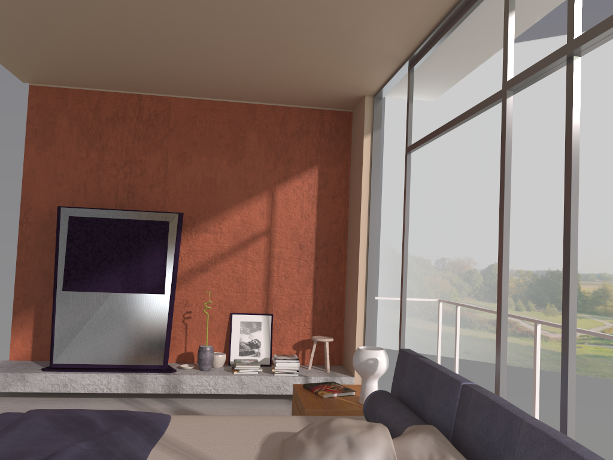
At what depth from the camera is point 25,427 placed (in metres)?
2.45

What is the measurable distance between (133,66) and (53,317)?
8.21 ft

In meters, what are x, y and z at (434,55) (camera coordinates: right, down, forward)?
(1.05, -1.44, 4.37)

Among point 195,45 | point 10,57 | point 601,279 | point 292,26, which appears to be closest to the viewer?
point 292,26

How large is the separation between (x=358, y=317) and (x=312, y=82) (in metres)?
2.37

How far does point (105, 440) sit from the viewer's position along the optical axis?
235 centimetres

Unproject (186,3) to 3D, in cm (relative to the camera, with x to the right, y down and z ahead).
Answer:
(-83, -156, 366)

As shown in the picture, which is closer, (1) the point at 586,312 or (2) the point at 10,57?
(2) the point at 10,57

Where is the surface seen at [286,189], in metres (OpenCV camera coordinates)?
(-0.22, -0.45, 5.92)

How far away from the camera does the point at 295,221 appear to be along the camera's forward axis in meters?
5.92

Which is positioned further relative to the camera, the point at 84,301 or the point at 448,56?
the point at 84,301

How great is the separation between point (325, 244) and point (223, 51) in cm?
241

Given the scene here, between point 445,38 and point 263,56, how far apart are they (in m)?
1.55

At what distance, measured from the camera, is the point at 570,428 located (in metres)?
2.22

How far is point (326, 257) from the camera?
595cm

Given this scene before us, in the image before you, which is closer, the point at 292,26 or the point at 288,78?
the point at 292,26

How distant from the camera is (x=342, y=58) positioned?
452cm

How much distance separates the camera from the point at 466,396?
7.04ft

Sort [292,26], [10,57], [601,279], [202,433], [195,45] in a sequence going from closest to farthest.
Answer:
1. [202,433]
2. [292,26]
3. [195,45]
4. [10,57]
5. [601,279]

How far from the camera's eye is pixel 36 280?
5.52 m

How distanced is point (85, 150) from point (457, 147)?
18766 millimetres

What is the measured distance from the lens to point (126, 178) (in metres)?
5.69

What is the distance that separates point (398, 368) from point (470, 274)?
19.5 metres
